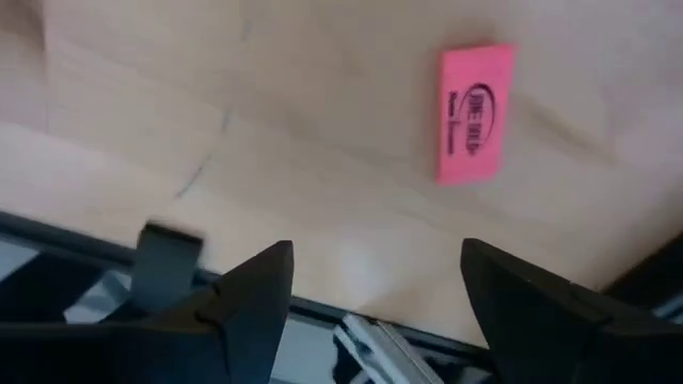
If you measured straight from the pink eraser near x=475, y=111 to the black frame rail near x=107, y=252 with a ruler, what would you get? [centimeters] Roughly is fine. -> 17 centimeters
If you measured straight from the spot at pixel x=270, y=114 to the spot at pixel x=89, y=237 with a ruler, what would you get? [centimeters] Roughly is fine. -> 11 centimeters
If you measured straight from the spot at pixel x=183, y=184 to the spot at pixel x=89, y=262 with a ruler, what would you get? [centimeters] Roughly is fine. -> 7 centimeters
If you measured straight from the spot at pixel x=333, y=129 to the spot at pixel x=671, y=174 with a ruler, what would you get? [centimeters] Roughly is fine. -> 14 centimeters
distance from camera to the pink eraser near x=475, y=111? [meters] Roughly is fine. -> 0.12 meters
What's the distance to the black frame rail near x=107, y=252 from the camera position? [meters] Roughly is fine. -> 0.16 meters
